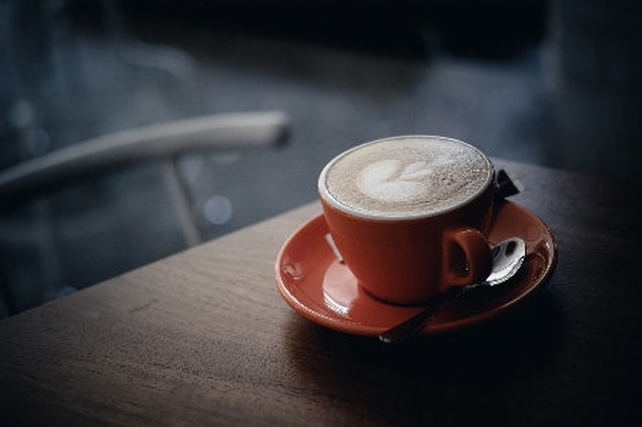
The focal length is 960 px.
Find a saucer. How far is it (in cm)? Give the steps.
Position in the image: (375, 316)
Edge pixels: (278, 290), (552, 267)
Size in the image = √((552 - 278)² + (290 - 267)²) = 275 px
Real size ≈ 15.5 cm
Depth = focal length · real size / size in the image = 960 · 15.5 / 275 = 54.1 cm
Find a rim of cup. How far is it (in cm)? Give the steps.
Position in the image: (398, 216)
Edge pixels: (318, 190), (494, 173)
Size in the image = √((494 - 318)² + (190 - 173)²) = 177 px
Real size ≈ 9.7 cm
Depth = focal length · real size / size in the image = 960 · 9.7 / 177 = 52.6 cm
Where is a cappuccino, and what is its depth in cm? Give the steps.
Position in the image: (405, 177)
Edge pixels: (320, 184), (491, 169)
Size in the image = √((491 - 320)² + (184 - 169)²) = 172 px
Real size ≈ 9.6 cm
Depth = focal length · real size / size in the image = 960 · 9.6 / 172 = 53.6 cm
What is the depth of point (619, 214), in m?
0.597
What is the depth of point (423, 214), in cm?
49.2
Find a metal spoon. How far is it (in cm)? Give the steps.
Position in the image: (498, 274)
Edge pixels: (384, 342), (525, 246)
Size in the image = √((525 - 384)² + (342 - 246)²) = 171 px
Real size ≈ 9.4 cm
Depth = focal length · real size / size in the image = 960 · 9.4 / 171 = 52.8 cm
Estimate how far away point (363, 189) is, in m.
0.532
